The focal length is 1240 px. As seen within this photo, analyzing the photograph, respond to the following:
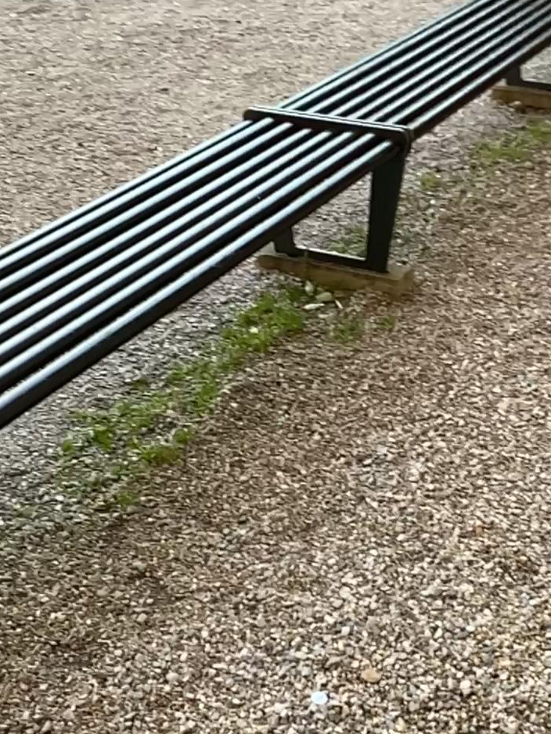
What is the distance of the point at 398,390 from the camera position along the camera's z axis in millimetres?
3169

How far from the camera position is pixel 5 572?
2.59m

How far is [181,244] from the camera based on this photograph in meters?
2.85

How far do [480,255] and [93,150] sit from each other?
166 cm

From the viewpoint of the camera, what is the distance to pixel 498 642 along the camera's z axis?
2.31 meters

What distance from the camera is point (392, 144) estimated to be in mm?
3543

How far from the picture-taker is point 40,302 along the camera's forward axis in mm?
2636

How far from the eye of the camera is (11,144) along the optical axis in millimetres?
4828

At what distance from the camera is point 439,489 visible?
276cm

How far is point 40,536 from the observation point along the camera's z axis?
106 inches

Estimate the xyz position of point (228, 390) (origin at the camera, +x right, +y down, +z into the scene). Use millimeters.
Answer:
(-121, 61, 3224)

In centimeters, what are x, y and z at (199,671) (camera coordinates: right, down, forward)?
(-14, 56, 228)

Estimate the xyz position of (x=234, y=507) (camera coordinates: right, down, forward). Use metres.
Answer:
(-0.09, 0.31, 2.74)
